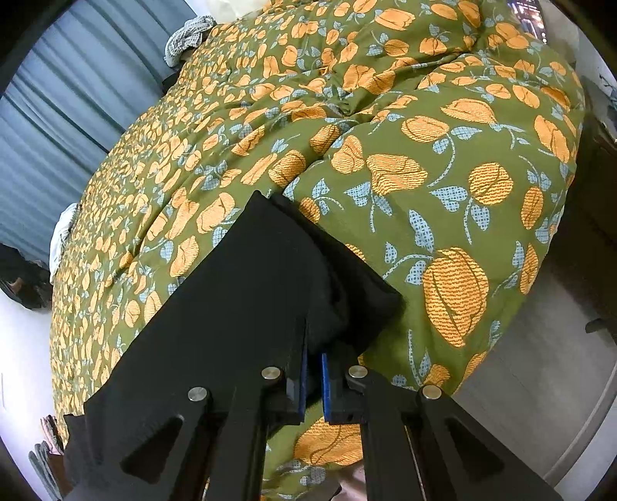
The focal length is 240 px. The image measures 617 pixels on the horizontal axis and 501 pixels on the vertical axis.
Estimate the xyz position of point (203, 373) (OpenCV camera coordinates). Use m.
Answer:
(-0.075, 0.074, 0.136)

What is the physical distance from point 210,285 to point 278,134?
164mm

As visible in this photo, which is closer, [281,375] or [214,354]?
[281,375]

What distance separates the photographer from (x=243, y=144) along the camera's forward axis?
230mm

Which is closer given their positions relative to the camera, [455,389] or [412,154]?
[455,389]

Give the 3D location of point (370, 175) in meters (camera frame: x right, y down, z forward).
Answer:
(0.039, -0.062, 0.152)

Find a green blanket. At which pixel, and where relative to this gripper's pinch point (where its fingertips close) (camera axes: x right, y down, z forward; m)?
(444, 162), offset (0.085, -0.104, -0.001)

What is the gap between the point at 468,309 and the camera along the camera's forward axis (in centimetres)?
10.5

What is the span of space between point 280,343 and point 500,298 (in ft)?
0.428

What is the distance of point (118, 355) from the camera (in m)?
0.215

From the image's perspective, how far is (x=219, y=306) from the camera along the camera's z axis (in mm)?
150

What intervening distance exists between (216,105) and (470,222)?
0.518 meters

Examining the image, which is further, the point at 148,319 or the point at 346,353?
the point at 148,319

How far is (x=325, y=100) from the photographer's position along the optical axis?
24.3 centimetres

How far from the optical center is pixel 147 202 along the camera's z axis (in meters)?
0.331

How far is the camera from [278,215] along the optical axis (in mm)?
160

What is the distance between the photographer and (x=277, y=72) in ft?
1.116

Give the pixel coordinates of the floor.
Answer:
[540,347]

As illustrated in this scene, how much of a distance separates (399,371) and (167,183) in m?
0.389
